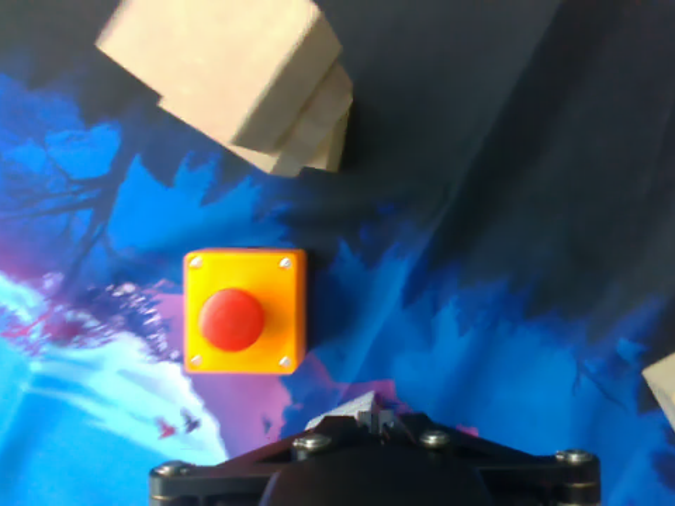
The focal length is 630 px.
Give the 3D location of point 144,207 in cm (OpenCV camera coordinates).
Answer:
(-14.7, -3.5, 50.0)

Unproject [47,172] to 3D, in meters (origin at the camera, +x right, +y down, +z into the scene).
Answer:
(-0.223, -0.062, 0.510)

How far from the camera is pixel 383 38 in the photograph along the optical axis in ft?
1.52

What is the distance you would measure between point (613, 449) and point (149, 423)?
1.162 ft

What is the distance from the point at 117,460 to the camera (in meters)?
0.52

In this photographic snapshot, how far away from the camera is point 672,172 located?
44.0cm

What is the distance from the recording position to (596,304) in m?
0.45

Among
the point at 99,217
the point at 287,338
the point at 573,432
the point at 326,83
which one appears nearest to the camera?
the point at 326,83

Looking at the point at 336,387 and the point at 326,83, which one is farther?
the point at 336,387

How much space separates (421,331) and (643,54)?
25.5cm

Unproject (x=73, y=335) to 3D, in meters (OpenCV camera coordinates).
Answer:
(-0.205, 0.064, 0.516)

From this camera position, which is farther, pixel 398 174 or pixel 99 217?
pixel 99 217

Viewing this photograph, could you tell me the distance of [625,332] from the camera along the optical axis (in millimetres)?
453

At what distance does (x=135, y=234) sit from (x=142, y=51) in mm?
283

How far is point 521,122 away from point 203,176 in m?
0.24

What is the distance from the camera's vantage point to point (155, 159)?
0.50m

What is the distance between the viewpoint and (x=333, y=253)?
0.48m

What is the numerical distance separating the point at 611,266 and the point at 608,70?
14.1cm

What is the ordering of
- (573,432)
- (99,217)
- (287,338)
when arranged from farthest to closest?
(99,217), (573,432), (287,338)

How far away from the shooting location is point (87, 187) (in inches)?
19.93

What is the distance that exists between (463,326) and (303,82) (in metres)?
0.27

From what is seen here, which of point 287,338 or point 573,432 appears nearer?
point 287,338

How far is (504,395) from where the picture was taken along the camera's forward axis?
1.538 feet
